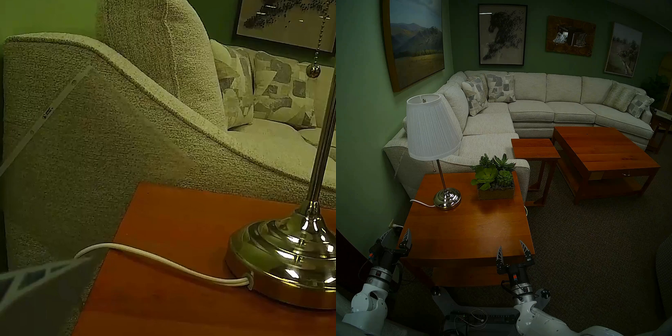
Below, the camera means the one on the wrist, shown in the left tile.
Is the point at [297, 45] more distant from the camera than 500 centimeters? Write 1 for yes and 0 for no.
0

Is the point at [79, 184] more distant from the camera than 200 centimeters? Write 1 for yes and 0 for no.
0

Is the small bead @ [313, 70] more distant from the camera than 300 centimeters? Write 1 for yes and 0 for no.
0

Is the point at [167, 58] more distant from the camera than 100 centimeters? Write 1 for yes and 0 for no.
0

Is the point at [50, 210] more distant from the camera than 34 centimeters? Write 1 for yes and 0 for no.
1

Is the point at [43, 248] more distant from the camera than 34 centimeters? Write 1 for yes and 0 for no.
1

